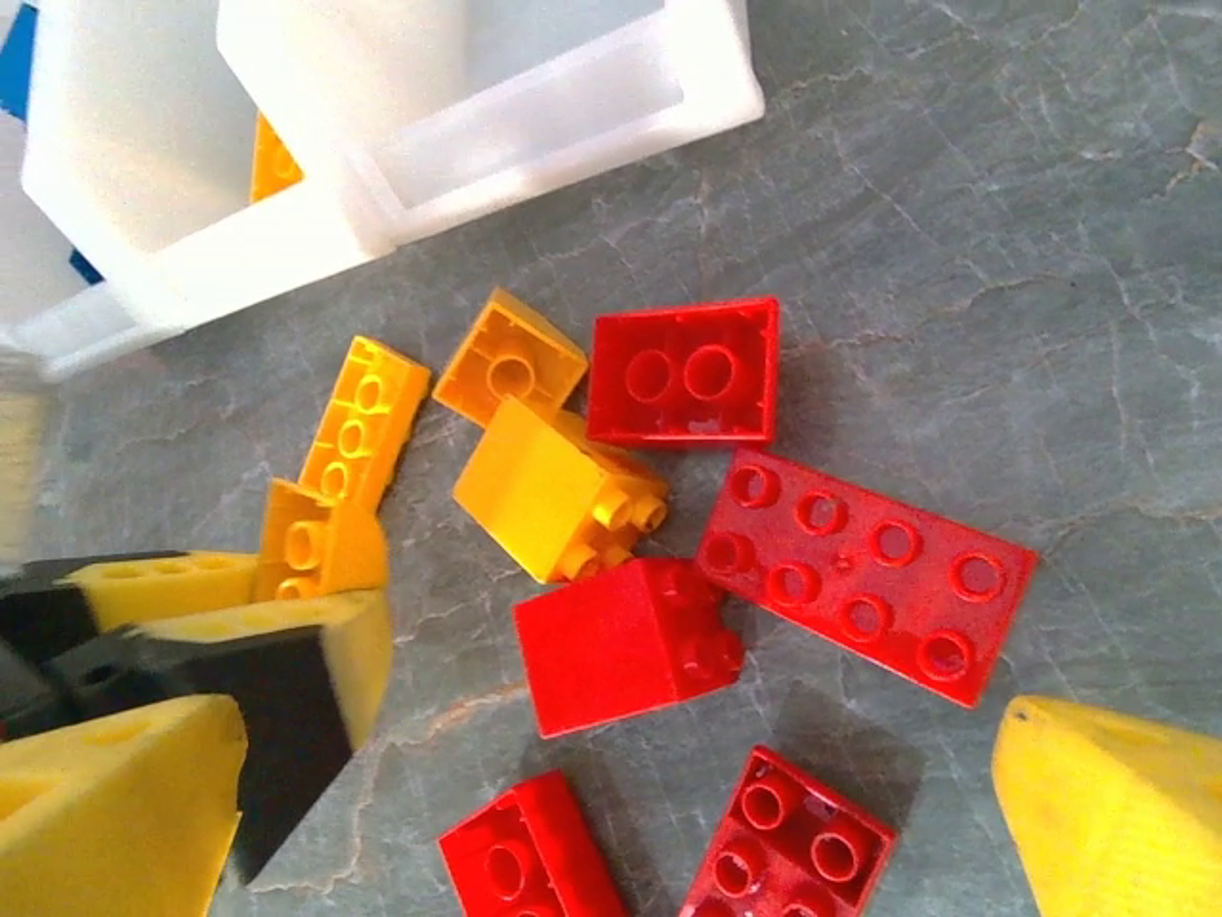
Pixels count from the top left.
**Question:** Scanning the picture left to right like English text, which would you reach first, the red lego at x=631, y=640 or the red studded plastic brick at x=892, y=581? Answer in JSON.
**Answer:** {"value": "the red lego"}

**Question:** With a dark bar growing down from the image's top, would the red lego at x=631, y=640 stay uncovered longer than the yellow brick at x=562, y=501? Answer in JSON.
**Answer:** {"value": "yes"}

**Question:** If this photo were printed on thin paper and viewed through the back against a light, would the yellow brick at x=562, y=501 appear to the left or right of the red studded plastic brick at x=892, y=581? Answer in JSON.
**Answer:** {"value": "right"}

